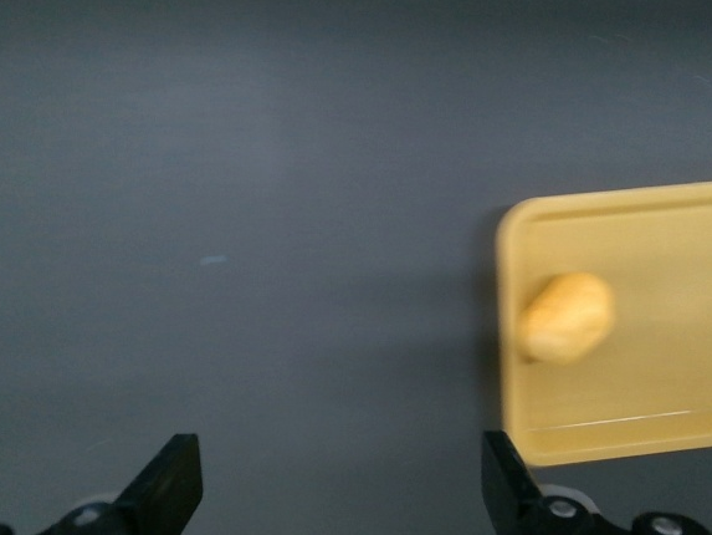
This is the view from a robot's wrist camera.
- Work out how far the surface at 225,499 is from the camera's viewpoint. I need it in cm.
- 48.8 cm
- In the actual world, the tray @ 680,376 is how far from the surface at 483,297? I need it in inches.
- 8.9 in
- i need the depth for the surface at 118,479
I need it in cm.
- 48.2 cm
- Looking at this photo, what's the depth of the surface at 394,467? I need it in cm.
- 48.8 cm
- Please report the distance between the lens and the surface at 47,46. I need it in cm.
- 41.6 cm
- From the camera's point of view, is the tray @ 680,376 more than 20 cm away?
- Yes
